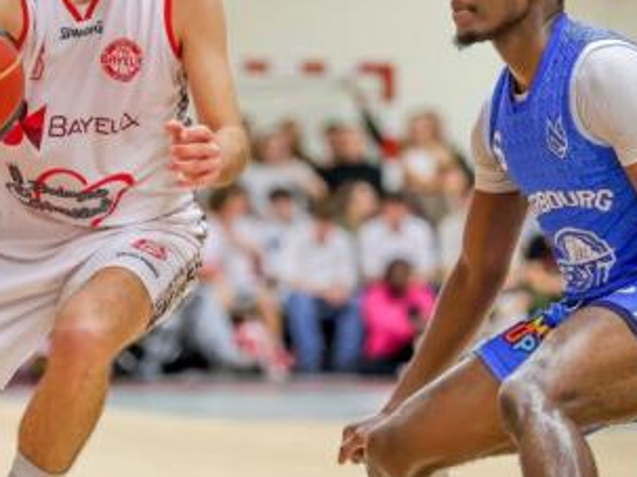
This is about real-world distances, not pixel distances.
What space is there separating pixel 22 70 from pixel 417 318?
37.5 feet

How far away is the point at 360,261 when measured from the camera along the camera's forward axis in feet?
53.4

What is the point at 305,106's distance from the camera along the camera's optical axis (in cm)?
1970

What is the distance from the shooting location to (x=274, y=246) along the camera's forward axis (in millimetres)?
16423

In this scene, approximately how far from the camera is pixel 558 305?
192 inches

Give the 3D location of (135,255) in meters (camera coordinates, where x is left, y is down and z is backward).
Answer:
(0.41, 0.04, -4.83)

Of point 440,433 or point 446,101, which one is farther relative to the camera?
point 446,101

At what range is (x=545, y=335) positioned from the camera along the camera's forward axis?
4704 mm

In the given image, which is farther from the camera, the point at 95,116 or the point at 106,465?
the point at 106,465

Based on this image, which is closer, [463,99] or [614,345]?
[614,345]

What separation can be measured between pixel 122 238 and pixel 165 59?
0.44 meters

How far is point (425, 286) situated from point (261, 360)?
4.42ft

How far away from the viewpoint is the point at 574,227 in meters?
4.72

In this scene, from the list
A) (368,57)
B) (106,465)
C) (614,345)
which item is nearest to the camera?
(614,345)

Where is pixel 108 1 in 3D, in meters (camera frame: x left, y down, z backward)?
(0.49, -0.56, -5.00)

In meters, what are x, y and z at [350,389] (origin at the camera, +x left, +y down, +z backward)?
(-0.22, 1.04, -14.63)

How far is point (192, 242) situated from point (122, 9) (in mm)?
571

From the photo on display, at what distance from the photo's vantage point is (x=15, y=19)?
496 centimetres

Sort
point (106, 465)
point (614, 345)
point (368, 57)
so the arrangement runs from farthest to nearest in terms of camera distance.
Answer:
point (368, 57)
point (106, 465)
point (614, 345)

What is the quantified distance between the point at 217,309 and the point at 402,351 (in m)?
1.41

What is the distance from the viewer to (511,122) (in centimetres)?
476

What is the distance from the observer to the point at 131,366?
52.6 feet

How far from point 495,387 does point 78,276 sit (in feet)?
3.20
